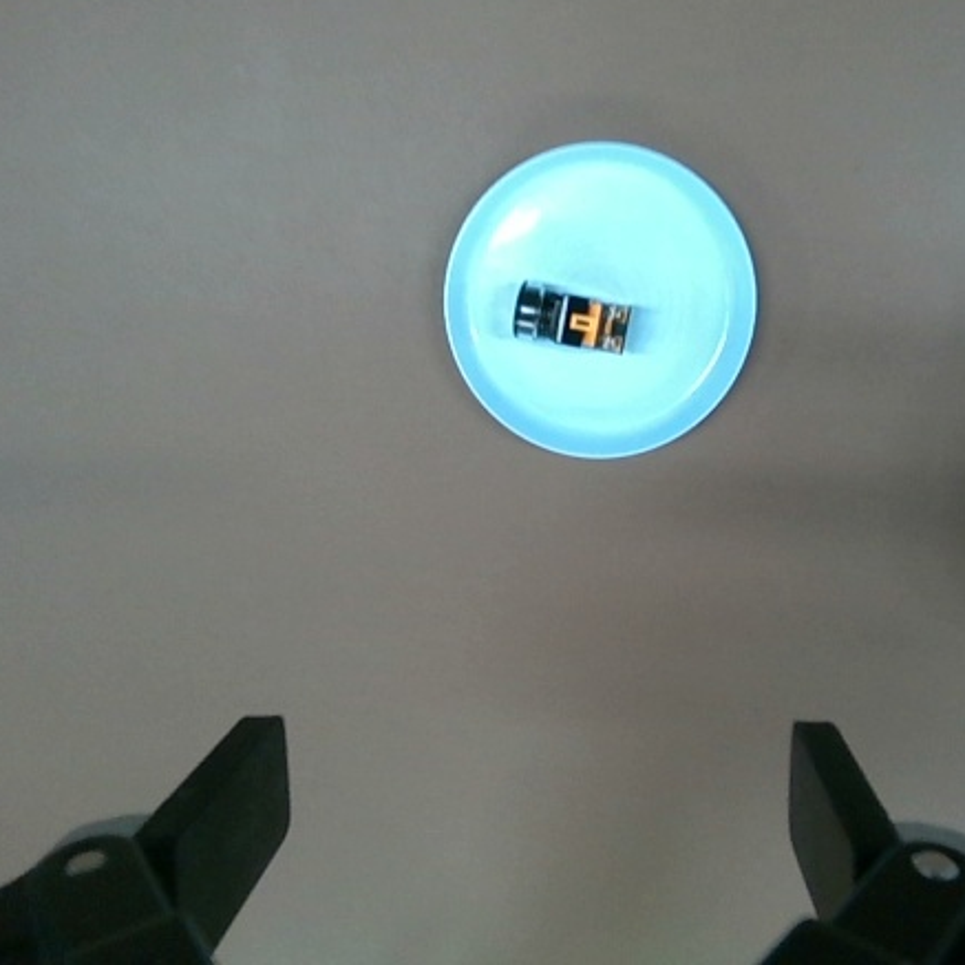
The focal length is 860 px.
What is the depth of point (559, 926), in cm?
62.8
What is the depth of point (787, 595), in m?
0.57
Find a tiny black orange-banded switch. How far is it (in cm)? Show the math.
Pixel: (553, 314)
Endpoints: (515, 307), (628, 328)
Size in pixels = √((628 - 515)² + (328 - 307)²) = 115 px
Actual size ≈ 6.7 cm
Depth = focal length × actual size / size in pixels = 860 × 6.7 / 115 = 50.1 cm
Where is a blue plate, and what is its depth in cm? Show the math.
Pixel: (612, 224)
Endpoints: (489, 411), (710, 190)
Size in pixels = √((710 - 489)² + (411 - 190)²) = 313 px
Actual size ≈ 18.7 cm
Depth = focal length × actual size / size in pixels = 860 × 18.7 / 313 = 51.4 cm
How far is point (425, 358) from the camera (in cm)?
53.8
